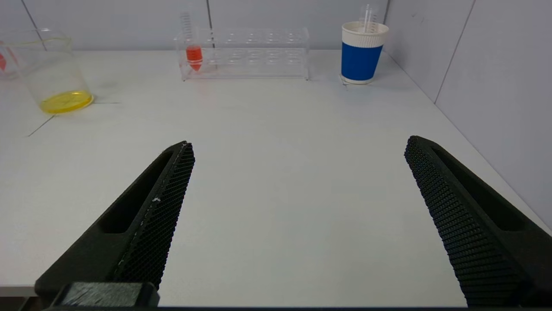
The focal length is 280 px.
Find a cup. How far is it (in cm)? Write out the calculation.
Location: (363, 43)
Edges: (364, 84), (365, 32)
Size in the image = √((365 - 364)² + (84 - 32)²) = 52 px
True size ≈ 8.8 cm
Distance = focal length × true size / size in the image = 280 × 8.8 / 52 = 47.4 cm
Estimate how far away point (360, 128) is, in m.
0.394
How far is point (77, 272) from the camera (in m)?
0.065
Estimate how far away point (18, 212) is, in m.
0.277
